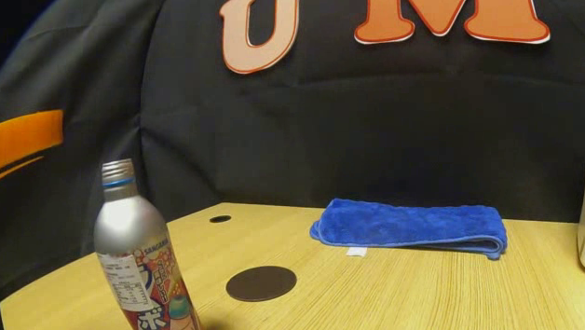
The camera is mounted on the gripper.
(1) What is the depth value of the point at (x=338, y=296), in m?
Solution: About 0.317 metres
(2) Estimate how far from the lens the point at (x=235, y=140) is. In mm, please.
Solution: About 818 millimetres
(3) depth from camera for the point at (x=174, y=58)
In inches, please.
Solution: About 35.3 inches
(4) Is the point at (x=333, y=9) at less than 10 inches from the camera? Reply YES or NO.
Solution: NO
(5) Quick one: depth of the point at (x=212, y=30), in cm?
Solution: About 81.3 centimetres
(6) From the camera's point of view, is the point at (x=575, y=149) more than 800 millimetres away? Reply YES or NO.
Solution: NO
